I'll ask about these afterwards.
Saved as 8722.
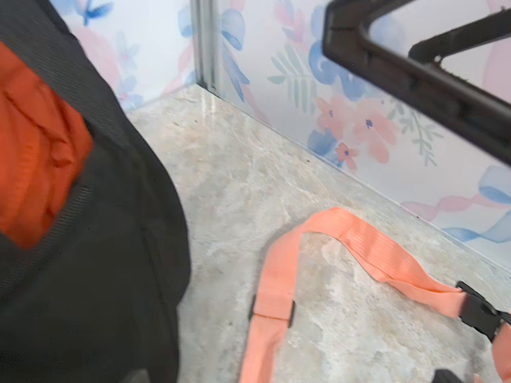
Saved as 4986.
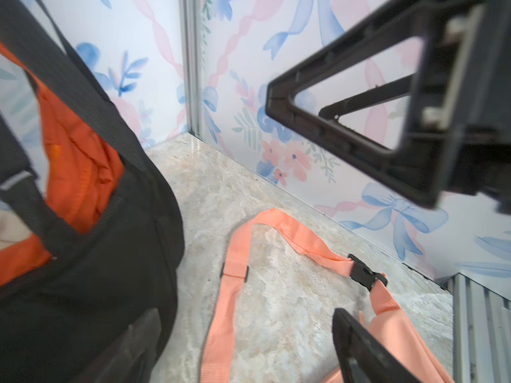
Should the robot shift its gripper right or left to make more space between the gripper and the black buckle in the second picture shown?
Left
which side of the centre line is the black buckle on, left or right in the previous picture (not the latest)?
Right
